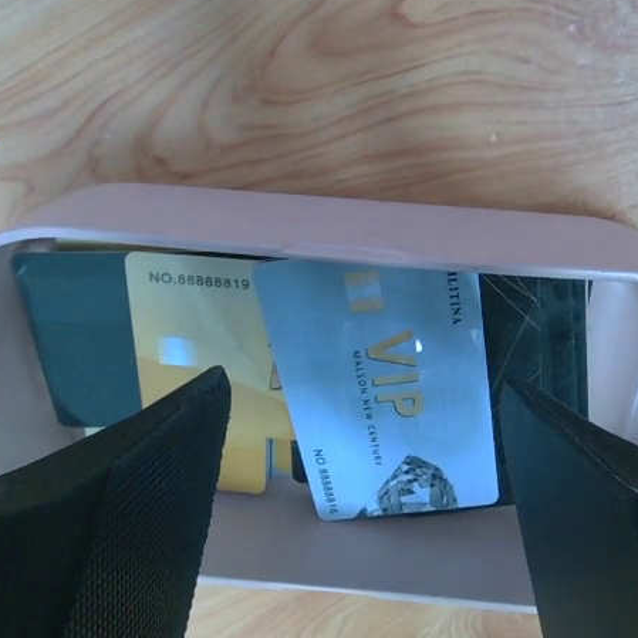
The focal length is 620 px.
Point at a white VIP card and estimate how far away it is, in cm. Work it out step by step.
Pixel: (375, 326)
Endpoints: (285, 393), (485, 373)
Apparent span = √((485 - 285)² + (393 - 373)²) = 201 px
Real span ≈ 5.3 cm
Depth = focal length × real span / apparent span = 620 × 5.3 / 201 = 16.3 cm
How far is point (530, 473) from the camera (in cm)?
11.9
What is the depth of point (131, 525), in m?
0.089
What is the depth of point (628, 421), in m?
0.186
